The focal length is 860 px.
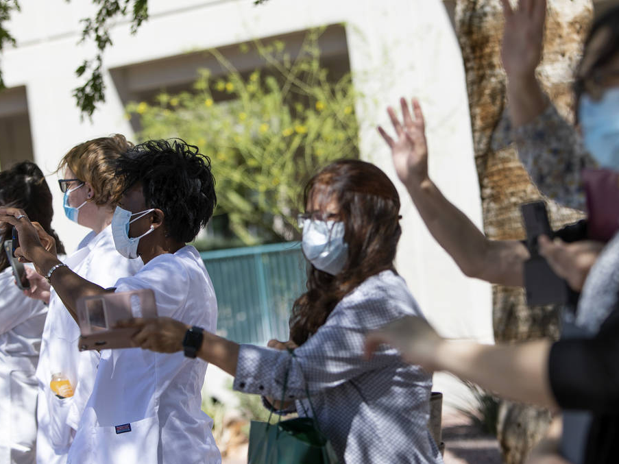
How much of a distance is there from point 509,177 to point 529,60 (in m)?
2.27

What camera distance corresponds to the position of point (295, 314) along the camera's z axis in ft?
8.72

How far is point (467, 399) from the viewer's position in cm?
806

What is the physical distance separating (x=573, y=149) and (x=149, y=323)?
1108 mm

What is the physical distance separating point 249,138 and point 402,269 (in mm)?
2753

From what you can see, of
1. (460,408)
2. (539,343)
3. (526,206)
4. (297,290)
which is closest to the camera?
(539,343)

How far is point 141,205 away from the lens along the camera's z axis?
3.21 metres

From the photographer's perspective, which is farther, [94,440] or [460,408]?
[460,408]

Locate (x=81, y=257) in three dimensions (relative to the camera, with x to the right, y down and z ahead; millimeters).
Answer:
(-993, 111, 3777)

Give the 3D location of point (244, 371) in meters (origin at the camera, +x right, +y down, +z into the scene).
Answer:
(-0.17, 0.36, 2.22)

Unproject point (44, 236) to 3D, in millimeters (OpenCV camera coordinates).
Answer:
(-1125, 17, 3681)

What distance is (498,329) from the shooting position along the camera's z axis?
445 centimetres

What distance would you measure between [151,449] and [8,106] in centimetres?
950

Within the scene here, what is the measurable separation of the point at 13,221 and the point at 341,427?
1637 millimetres

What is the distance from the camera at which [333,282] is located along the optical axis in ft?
8.21

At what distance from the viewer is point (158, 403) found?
120 inches

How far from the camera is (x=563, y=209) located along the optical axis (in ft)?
13.1

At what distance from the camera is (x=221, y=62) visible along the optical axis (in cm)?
1026

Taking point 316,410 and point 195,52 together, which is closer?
point 316,410

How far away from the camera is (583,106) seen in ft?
5.35

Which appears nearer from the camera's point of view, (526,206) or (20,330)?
(526,206)

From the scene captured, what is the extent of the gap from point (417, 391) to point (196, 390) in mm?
1089

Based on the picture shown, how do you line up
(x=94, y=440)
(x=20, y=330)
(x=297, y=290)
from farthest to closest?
(x=297, y=290) → (x=20, y=330) → (x=94, y=440)
